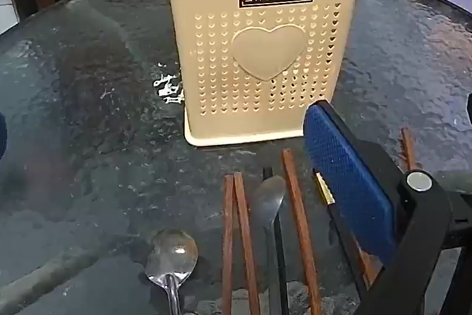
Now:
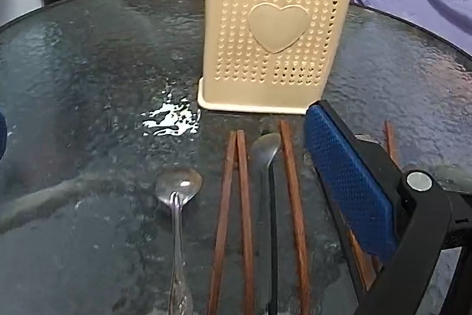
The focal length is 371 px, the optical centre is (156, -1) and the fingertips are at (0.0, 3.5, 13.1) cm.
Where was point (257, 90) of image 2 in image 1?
[252, 120]
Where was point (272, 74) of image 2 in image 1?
[268, 101]
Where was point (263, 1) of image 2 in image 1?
[246, 26]
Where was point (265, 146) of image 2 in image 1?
[268, 194]
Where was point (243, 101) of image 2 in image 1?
[237, 132]
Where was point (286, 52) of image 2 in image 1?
[281, 76]
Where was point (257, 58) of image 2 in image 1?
[248, 88]
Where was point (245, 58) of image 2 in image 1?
[233, 89]
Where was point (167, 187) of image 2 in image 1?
[161, 255]
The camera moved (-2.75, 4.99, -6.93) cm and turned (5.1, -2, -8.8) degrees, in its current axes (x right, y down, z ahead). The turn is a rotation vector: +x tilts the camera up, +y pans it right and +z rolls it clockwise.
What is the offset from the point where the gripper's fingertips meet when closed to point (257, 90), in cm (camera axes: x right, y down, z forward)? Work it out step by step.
Match in image 1: (252, 120)
Lens distortion: large, but it mostly cancels out here
Without the rotation = (252, 120) rotated by (-5.1, 2, 8.8) degrees = (246, 174)
Disparity in y = 174 - 90 = 84 px
Pixels from centre = 174 - (-1) = 175 px
Depth = (focal length · move down - pixels from centre · move ahead) / disparity = (371 · 4.99 - 175 · (-6.93)) / 84 = (1851.29 - (-1212.75)) / 84 = 3064.04 / 84 = 36.5 cm
Right of the camera ≈ 10.4 cm
Down from the camera ≈ 9.4 cm
From the fingertips = (right, down, depth) - fingertips = (10.4, 9.4, 36.5) - (0.0, 3.5, 13.1) = (10.4, 5.9, 23.4) cm
If I closed now, would that point be between the fingertips? no
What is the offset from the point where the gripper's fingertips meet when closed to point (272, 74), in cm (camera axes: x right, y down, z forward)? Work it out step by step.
Match in image 1: (268, 101)
Lens distortion: small
Without the rotation = (268, 101) rotated by (-5.1, 2, 8.8) degrees = (266, 157)
Disparity in y = 157 - 74 = 83 px
Pixels from centre = 157 - (-1) = 158 px
Depth = (focal length · move down - pixels from centre · move ahead) / disparity = (371 · 4.99 - 158 · (-6.93)) / 83 = (1851.29 - (-1094.94)) / 83 = 2946.23 / 83 = 35.5 cm
Right of the camera ≈ 11.7 cm
Down from the camera ≈ 7.5 cm
From the fingertips = (right, down, depth) - fingertips = (11.7, 7.5, 35.5) - (0.0, 3.5, 13.1) = (11.7, 4.0, 22.4) cm
If I closed now, would that point be between the fingertips? no
